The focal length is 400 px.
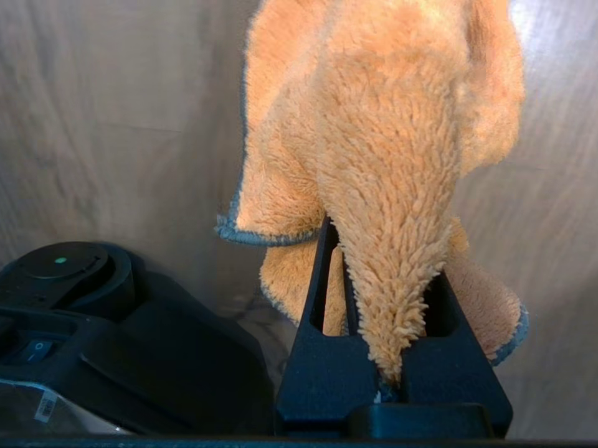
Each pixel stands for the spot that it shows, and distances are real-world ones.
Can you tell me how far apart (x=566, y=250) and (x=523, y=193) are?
0.085 meters

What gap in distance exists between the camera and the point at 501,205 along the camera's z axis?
38.4cm

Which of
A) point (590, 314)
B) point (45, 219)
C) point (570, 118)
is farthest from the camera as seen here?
point (45, 219)

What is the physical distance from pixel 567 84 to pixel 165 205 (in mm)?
427

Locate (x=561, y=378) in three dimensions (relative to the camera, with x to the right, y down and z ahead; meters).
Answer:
(0.331, 0.196, 0.464)

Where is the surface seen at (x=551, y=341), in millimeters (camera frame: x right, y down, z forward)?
(303, 142, 444)

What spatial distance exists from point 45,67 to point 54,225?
0.193 metres

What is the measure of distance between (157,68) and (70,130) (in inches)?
5.37

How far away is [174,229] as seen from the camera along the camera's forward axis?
19.07 inches

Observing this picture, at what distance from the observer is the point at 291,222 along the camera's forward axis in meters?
0.127

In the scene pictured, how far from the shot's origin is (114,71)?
1.370ft

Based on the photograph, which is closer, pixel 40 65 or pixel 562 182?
pixel 562 182

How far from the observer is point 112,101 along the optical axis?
1.422ft

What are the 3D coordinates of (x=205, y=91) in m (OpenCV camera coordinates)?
(-0.090, -0.130, 0.401)

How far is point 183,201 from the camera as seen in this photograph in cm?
46.5

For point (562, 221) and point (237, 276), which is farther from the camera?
point (237, 276)

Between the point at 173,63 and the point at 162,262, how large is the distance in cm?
23.8

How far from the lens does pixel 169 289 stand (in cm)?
53.1

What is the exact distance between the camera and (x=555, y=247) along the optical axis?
393 millimetres

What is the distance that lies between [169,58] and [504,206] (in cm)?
36.2

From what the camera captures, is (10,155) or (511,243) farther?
(10,155)

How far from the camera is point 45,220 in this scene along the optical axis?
1.725 ft

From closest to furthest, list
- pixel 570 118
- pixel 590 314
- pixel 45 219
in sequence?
pixel 570 118
pixel 590 314
pixel 45 219
